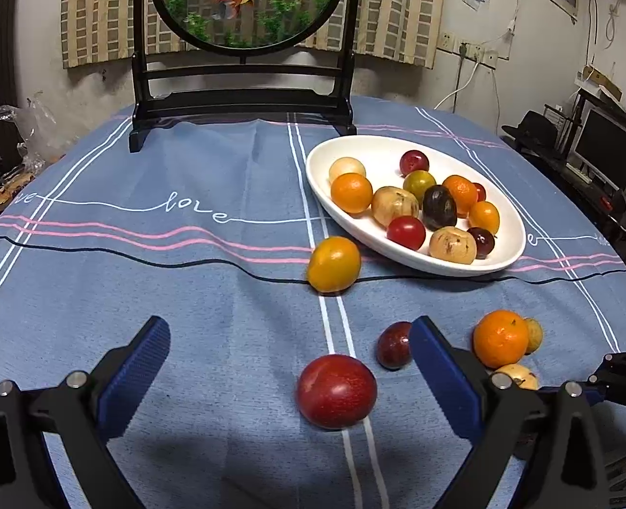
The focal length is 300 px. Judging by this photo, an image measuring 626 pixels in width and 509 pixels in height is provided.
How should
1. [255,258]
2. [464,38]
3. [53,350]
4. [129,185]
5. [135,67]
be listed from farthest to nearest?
[464,38], [135,67], [129,185], [255,258], [53,350]

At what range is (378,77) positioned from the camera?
101.3 cm

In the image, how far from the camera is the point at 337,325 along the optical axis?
20.4 cm

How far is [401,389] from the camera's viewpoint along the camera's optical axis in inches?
6.73

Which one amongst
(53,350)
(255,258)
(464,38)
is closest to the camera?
(53,350)

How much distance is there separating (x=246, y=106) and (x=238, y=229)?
28.9cm

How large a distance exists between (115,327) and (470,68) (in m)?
1.46

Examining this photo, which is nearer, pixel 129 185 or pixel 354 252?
pixel 354 252

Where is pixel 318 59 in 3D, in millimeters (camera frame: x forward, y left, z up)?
(947, -36, 729)

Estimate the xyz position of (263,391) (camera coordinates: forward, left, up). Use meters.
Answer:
(0.154, 0.026, -0.078)

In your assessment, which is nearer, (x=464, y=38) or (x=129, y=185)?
(x=129, y=185)

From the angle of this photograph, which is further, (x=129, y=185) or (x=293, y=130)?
(x=293, y=130)

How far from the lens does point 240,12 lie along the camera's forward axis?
33.2 centimetres

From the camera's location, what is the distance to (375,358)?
0.617 feet

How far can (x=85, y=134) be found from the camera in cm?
95.0

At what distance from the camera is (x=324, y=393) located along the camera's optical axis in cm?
13.2

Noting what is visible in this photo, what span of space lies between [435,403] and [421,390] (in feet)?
0.04

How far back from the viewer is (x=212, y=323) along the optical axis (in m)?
0.18

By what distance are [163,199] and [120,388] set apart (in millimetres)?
249

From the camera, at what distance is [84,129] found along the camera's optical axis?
936 millimetres

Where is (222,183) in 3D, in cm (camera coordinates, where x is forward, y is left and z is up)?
(31.1, 9.9, 7.8)

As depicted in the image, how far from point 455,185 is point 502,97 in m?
1.28

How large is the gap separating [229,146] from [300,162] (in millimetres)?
103
